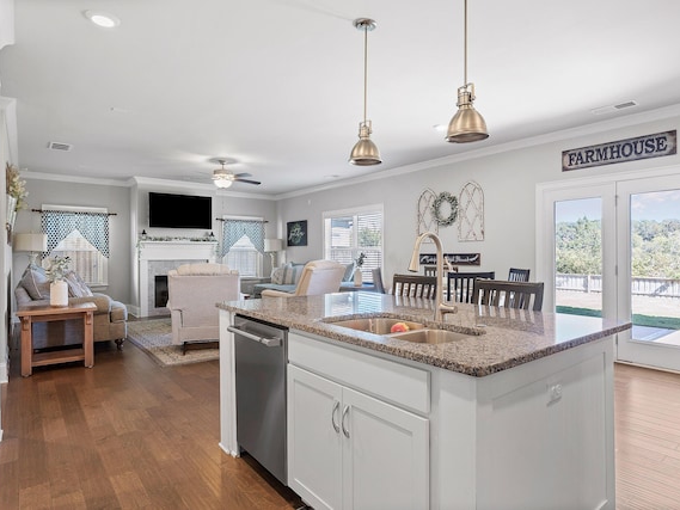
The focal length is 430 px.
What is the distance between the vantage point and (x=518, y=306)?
95.4 inches

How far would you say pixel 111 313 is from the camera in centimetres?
524

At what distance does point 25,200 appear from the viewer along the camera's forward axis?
7.40 m

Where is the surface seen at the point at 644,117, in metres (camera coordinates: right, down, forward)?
(3.02, -1.36, 4.21)

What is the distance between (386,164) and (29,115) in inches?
179

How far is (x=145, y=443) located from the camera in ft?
8.96

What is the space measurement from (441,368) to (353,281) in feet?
20.7

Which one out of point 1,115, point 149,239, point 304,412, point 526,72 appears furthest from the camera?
point 149,239

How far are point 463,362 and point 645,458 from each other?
2052mm

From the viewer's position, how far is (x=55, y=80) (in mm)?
3573

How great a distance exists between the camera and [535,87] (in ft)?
11.9

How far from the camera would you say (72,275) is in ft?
20.4

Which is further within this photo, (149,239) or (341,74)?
(149,239)

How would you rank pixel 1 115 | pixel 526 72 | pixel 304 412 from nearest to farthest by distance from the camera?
pixel 304 412 < pixel 526 72 < pixel 1 115

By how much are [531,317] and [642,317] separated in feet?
10.3

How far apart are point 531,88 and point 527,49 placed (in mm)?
772

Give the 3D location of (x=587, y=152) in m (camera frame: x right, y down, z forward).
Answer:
(2.72, -1.13, 4.70)

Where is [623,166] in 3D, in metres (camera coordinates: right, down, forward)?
(2.94, -0.92, 4.42)

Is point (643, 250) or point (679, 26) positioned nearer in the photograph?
point (679, 26)

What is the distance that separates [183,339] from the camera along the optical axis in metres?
5.07

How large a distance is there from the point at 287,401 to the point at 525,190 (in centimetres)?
437

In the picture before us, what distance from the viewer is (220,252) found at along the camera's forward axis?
9.33 m

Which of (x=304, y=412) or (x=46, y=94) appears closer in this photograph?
(x=304, y=412)
